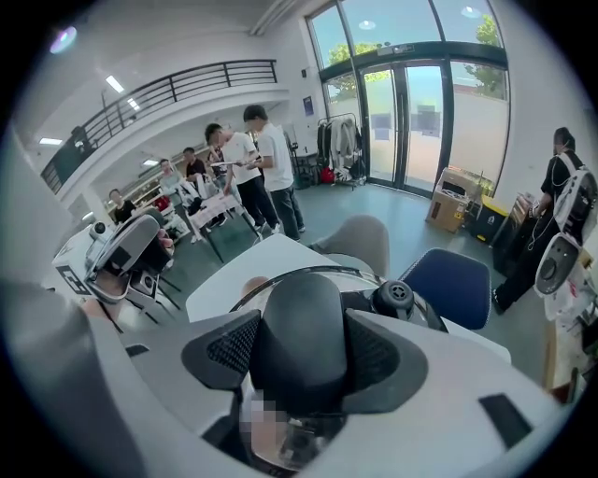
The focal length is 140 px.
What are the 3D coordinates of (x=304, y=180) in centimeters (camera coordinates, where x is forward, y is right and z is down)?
(431.0, 6.1, -198.9)

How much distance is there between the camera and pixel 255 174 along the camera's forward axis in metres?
1.867

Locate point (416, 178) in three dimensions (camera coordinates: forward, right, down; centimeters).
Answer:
(254.9, 260.1, -146.0)

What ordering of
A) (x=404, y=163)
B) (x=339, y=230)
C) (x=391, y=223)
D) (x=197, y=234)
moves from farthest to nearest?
(x=404, y=163) > (x=391, y=223) > (x=197, y=234) > (x=339, y=230)

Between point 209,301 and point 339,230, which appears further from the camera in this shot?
point 339,230

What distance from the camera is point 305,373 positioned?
0.095 metres

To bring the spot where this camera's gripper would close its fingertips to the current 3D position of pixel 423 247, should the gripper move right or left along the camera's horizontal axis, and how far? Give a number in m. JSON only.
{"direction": "right", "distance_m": 1.725}

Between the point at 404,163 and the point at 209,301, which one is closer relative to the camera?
the point at 209,301

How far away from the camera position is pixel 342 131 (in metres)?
2.658

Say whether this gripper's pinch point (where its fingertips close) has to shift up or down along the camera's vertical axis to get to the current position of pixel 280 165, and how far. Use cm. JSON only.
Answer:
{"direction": "up", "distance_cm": 91.3}

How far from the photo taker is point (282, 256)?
73.9 centimetres

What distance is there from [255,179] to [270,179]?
0.529m

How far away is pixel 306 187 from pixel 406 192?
285.4 centimetres

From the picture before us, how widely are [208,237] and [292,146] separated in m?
3.588

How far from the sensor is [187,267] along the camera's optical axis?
2.199 metres

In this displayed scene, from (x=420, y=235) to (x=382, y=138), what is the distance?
8.115 ft

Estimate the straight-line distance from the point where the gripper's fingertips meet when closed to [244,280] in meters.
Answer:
0.627

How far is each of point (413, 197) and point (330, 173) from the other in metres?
2.353

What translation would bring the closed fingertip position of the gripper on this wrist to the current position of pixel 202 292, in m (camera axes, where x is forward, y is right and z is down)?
(0.522, -0.517, 0.210)

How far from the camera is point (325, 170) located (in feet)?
13.069

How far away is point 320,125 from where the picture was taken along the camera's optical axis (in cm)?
306.5

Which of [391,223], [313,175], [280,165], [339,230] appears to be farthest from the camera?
[313,175]

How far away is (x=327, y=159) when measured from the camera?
3.711m

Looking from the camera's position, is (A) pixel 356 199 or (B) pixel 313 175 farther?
(B) pixel 313 175

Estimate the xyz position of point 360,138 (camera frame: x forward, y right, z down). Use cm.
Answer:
(278.2, 137.8, -247.9)

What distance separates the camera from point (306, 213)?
9.635 feet

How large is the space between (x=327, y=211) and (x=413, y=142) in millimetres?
2435
